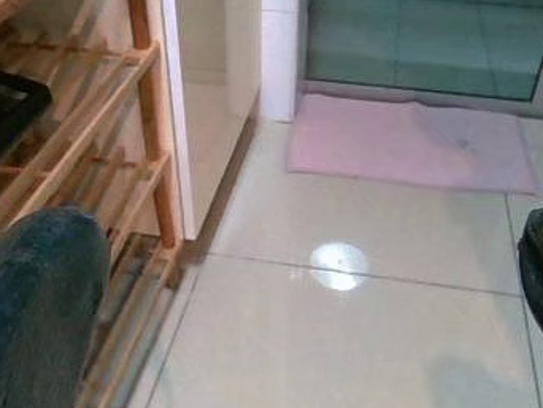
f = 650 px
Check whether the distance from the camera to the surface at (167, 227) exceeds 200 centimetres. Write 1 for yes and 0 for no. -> 0
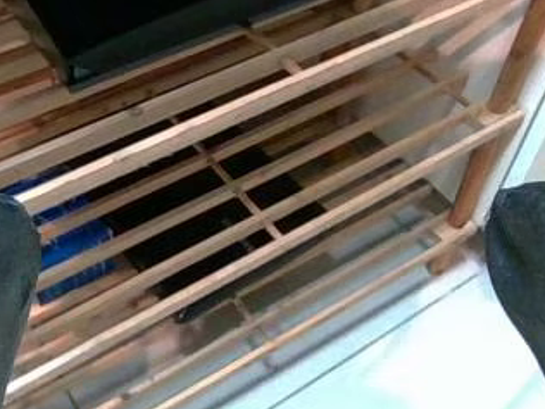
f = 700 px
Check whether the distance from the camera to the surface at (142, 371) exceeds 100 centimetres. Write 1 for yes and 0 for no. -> 0
